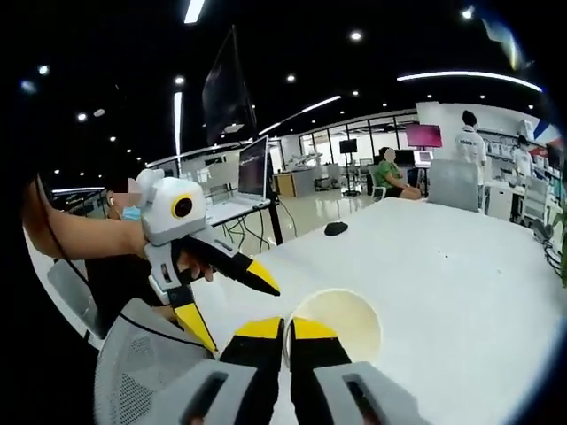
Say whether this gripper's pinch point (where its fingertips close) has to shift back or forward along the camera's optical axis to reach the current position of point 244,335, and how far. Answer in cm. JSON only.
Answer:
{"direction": "back", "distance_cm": 4.9}

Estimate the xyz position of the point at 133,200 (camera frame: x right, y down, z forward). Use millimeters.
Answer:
(-167, -29, 154)

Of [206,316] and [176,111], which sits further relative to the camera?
[176,111]

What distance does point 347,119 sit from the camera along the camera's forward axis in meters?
4.63

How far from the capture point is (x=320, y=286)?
424 millimetres

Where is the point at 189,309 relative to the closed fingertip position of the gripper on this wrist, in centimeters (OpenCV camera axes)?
(-9.9, 2.0, 1.5)

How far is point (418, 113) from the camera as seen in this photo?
10.022ft

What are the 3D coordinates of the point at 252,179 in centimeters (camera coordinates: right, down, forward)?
(-13.9, -20.4, 76.9)

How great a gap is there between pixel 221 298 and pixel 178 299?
1.032ft

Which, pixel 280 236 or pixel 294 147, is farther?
pixel 294 147

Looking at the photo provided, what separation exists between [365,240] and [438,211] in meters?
0.55

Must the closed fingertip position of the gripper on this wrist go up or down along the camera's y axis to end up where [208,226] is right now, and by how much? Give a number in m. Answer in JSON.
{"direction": "up", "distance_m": 0.056}

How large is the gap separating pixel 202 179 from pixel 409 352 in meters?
5.47

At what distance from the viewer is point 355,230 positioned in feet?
2.28

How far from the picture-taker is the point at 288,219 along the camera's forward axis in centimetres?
345.8

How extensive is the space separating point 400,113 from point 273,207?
17.536 feet

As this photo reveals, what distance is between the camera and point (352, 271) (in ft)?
1.49

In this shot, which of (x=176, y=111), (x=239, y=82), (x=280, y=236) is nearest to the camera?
(x=239, y=82)

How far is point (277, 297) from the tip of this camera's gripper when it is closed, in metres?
0.30

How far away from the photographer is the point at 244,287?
0.47m

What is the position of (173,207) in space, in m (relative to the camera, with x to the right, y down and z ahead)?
(-0.114, -0.020, 0.166)

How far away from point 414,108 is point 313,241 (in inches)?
217.50

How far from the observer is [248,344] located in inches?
2.76

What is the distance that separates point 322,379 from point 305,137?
5.75m

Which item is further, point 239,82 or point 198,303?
point 239,82

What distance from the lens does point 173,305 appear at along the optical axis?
13.9 cm

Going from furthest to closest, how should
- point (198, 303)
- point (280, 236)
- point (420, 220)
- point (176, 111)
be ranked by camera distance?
point (176, 111) → point (280, 236) → point (420, 220) → point (198, 303)
